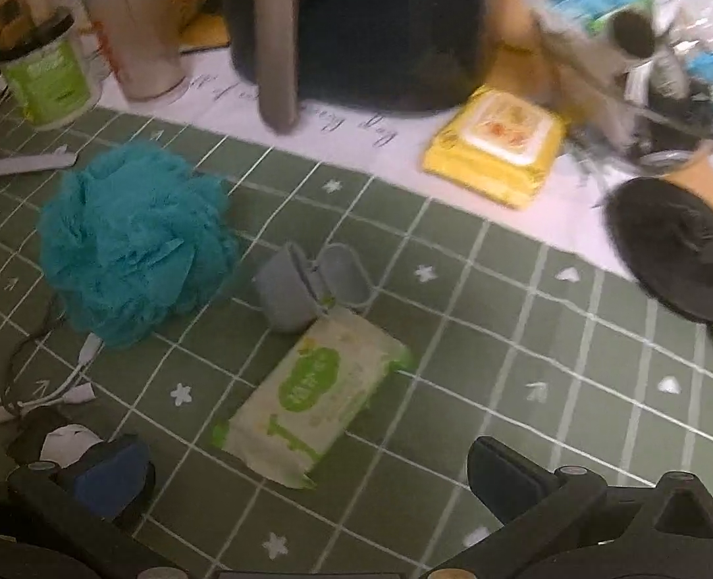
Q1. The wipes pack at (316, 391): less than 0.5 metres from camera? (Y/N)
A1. Y

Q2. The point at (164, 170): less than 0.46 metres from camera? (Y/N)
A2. Y

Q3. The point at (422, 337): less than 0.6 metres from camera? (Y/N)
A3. Y

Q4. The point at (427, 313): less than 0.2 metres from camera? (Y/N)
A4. N

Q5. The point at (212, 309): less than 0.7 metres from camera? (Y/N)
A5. Y

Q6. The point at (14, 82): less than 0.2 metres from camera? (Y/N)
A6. N

